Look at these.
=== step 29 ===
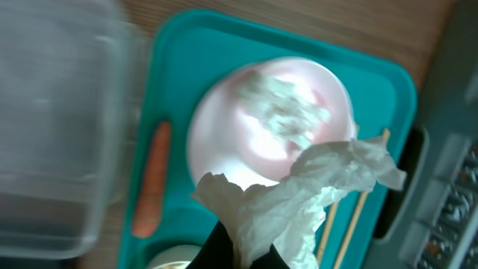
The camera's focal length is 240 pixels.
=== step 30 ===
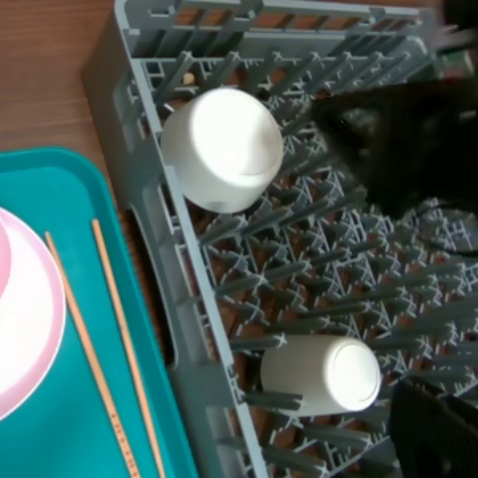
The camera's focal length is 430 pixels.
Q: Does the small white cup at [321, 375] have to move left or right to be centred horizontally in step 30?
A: left
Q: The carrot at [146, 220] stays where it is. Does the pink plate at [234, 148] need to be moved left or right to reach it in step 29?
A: left
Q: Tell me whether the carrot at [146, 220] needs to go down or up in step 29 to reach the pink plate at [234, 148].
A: up
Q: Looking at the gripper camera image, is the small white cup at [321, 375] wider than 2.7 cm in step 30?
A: Yes.
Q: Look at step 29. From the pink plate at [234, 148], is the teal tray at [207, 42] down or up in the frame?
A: up
